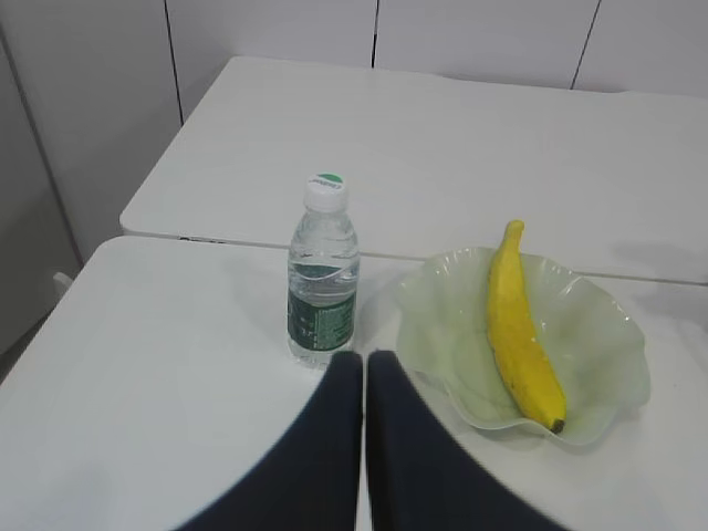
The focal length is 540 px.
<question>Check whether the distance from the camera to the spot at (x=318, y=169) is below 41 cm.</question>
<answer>No.</answer>
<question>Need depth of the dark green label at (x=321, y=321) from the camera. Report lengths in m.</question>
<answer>Roughly 0.434 m.</answer>
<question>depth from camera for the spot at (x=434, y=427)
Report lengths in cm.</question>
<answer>The camera is 8.6 cm from the spot at (x=434, y=427).</answer>
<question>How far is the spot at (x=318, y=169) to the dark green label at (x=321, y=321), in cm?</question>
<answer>That's roughly 37.0 cm.</answer>
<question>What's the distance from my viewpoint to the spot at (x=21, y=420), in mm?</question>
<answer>Depth: 421 mm.</answer>
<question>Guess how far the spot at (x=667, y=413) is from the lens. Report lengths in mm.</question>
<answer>The depth is 468 mm.</answer>
